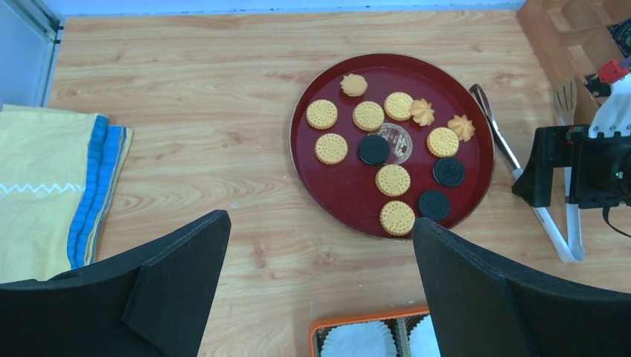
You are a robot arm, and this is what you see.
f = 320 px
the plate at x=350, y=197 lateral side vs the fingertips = right
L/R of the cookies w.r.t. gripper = right
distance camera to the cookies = 458 millimetres
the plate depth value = 458 millimetres
